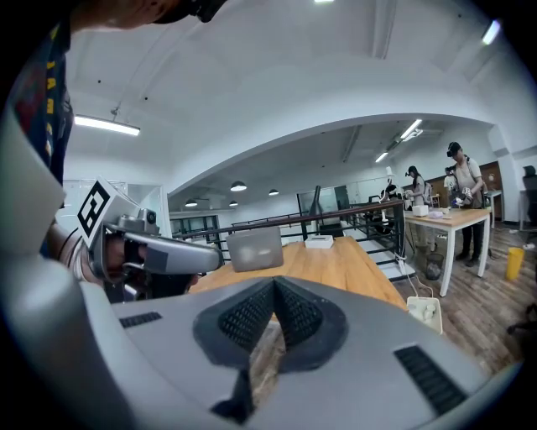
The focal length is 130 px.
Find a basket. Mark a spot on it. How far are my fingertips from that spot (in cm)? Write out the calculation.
Where the fingertips would meet: pixel (266, 272), depth ≈ 10.7 cm
Basket: pixel (254, 249), depth ≈ 74.7 cm
Forward = object depth - fingertip depth = 74.7 - 10.7 = 64.0 cm
Right of the fingertips ≈ -11.2 cm
Down from the fingertips ≈ 16.4 cm
Total distance = √(forward² + right² + down²) = √(64.0² + (-11.2)² + 16.4²) = 67.0 cm
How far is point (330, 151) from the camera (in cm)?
511.0
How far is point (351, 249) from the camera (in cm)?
78.4
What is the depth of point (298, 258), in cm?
83.9
